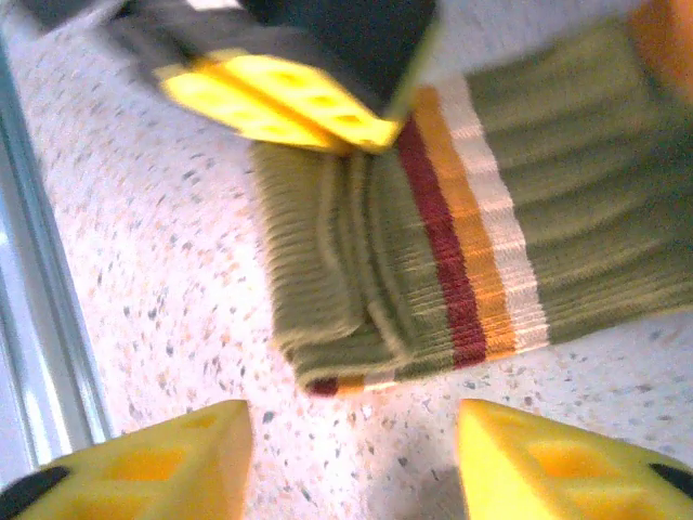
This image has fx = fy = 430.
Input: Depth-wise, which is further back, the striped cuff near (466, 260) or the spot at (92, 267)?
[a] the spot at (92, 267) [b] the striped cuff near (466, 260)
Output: a
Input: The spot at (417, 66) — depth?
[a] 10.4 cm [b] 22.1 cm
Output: a
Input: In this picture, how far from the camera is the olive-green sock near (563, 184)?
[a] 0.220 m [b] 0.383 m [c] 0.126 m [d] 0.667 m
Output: c
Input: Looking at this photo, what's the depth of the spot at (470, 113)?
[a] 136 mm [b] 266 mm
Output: a
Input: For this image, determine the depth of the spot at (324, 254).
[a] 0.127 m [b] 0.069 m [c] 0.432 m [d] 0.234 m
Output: a
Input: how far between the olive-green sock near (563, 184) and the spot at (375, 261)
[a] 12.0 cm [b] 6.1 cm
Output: b
